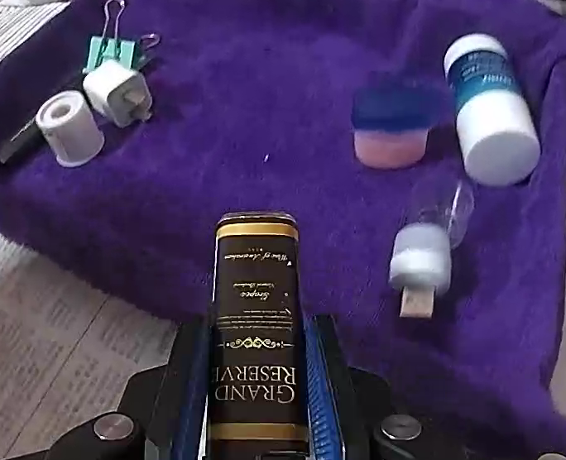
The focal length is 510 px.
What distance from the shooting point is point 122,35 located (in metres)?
0.34

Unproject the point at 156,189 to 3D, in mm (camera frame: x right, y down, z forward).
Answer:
(-62, -20, 246)

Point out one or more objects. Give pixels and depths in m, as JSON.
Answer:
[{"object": "black-and-gold lighter", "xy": [253, 350], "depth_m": 0.117}]

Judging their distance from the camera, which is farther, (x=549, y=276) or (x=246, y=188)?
(x=246, y=188)

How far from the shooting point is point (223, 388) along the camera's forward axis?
0.11 m

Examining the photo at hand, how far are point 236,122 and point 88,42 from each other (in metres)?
0.15

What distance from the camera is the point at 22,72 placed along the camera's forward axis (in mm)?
299

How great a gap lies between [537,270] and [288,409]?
105mm

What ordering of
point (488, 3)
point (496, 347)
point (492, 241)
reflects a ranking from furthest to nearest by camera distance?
point (488, 3), point (492, 241), point (496, 347)

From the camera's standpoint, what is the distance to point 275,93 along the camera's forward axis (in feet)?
0.91

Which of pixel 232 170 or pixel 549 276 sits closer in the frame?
pixel 549 276

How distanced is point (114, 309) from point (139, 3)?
0.24 meters

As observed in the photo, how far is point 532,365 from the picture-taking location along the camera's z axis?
5.39 inches

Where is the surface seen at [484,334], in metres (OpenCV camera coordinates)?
(0.069, 0.036, 0.163)

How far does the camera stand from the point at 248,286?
0.13 m

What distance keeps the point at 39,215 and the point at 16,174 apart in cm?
8.5

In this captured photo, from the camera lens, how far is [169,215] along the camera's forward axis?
0.24m

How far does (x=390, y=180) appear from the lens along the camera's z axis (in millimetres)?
232
